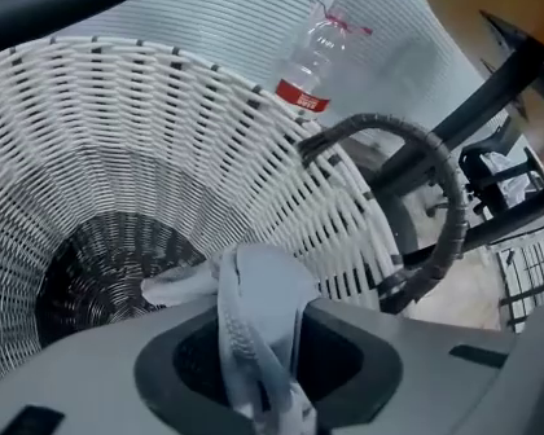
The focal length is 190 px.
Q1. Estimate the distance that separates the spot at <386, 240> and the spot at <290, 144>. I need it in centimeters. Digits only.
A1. 9.8

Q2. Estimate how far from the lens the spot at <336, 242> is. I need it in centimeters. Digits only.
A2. 14.7

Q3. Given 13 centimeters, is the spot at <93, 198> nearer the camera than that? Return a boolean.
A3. False

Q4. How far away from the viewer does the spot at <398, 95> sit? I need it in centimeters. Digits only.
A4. 80.7

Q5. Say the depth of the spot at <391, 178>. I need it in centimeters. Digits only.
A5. 92.1

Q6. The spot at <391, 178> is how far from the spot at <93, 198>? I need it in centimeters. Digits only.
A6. 114.4

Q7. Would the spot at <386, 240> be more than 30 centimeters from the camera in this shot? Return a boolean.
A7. False

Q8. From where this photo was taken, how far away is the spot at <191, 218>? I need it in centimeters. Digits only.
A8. 28.6

